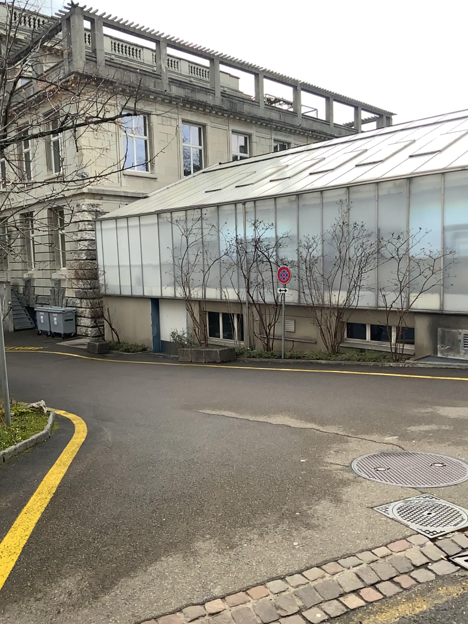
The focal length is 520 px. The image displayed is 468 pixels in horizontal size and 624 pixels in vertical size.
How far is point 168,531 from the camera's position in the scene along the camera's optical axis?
3205 millimetres

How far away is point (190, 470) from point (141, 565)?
5.08 feet

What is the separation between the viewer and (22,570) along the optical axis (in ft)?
9.23

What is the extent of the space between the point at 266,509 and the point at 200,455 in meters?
1.35

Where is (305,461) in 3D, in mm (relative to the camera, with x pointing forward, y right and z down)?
(4484, 620, 1345)

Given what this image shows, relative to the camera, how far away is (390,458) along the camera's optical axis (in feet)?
14.6

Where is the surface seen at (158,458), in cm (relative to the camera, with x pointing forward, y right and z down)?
(470, -67, 139)

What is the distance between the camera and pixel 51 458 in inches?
187

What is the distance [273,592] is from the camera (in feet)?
8.36

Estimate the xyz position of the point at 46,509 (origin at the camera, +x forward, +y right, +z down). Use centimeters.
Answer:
(361, -130, 142)

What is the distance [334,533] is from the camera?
3.12 m

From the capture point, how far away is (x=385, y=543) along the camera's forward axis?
3000mm

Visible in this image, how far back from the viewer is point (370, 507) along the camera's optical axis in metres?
3.48

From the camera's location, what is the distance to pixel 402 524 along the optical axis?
3193 millimetres
